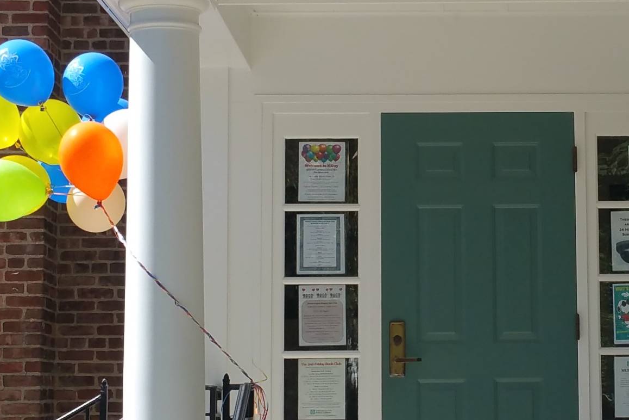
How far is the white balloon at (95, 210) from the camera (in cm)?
760.2
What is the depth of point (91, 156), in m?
6.738
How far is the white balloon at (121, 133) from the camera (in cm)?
745.3
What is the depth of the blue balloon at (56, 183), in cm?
767.2
